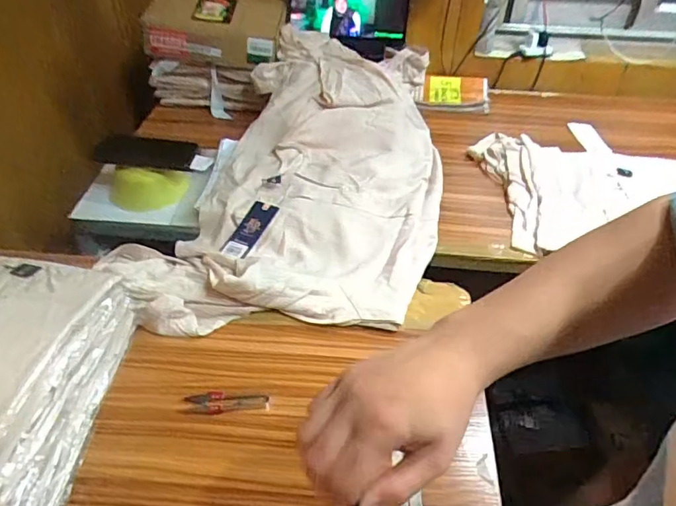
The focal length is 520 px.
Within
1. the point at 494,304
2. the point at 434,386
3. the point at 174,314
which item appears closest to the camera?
the point at 434,386

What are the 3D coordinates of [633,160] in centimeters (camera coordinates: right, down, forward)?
(57.0, -17.9, 99.3)

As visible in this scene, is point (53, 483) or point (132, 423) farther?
point (132, 423)

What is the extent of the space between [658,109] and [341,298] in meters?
0.962

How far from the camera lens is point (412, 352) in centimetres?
36.4

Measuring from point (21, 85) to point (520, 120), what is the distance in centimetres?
104.0

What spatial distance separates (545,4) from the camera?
3.853ft

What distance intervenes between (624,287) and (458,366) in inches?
5.33

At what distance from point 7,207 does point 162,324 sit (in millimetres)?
660

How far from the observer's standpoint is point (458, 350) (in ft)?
1.204

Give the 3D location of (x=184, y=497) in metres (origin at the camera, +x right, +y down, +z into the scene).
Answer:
(-0.157, 0.251, 0.528)

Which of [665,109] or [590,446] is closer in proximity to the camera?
[665,109]

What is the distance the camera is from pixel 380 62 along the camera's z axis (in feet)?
3.301

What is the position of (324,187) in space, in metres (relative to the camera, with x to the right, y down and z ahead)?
(-0.023, -0.110, 0.861)

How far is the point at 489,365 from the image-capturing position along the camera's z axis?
362mm

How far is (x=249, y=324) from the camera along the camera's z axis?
693 millimetres

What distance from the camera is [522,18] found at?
1185 mm

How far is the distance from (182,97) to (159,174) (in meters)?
0.333

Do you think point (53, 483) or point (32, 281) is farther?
point (32, 281)

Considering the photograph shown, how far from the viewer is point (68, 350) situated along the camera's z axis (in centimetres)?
52.6

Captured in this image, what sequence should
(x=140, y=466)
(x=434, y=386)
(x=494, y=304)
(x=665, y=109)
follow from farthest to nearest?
(x=665, y=109) > (x=140, y=466) > (x=494, y=304) > (x=434, y=386)

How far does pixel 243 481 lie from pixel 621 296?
407 mm

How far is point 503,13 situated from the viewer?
1.169 metres
